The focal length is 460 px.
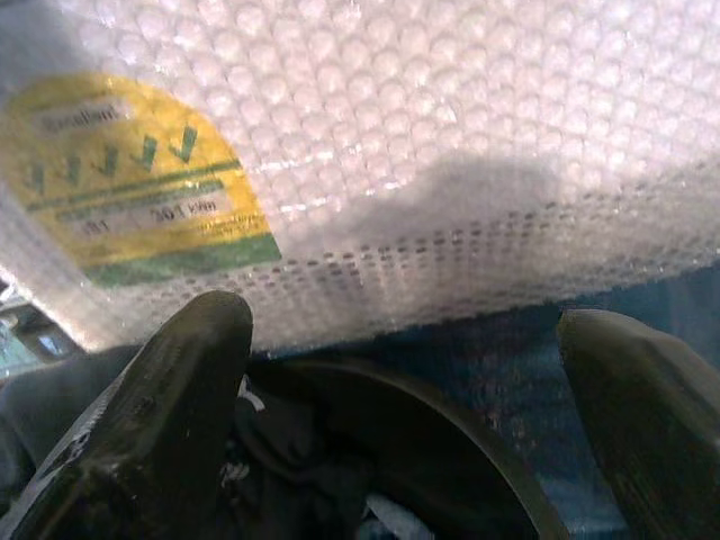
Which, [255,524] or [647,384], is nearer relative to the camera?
[647,384]

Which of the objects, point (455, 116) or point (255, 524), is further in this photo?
point (255, 524)

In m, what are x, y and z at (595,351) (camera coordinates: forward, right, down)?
(0.084, 0.043, 0.015)

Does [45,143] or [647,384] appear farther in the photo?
[45,143]

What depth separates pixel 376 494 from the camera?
29.5 cm

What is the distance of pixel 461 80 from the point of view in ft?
0.524

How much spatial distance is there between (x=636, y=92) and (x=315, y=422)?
23.1cm

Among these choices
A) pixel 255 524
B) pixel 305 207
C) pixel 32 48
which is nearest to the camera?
pixel 32 48

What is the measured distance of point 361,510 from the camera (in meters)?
0.286

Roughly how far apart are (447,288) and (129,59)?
17.0cm

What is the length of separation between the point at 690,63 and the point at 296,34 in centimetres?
14.2

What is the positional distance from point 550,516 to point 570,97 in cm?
16.2

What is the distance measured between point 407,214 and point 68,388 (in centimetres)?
17.7

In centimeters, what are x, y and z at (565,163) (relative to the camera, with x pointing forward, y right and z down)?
(18.6, 8.3, -4.4)

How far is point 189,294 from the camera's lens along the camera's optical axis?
0.225m

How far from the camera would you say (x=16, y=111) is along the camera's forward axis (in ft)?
0.508

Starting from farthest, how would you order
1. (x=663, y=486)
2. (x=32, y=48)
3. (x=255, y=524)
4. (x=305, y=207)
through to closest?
(x=255, y=524) → (x=305, y=207) → (x=32, y=48) → (x=663, y=486)

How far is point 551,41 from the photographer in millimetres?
153

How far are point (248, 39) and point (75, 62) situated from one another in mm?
55

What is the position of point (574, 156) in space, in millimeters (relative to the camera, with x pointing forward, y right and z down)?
(185, 86, -46)

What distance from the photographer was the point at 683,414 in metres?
0.061

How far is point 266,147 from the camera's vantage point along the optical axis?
0.170 meters

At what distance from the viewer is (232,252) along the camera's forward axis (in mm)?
207
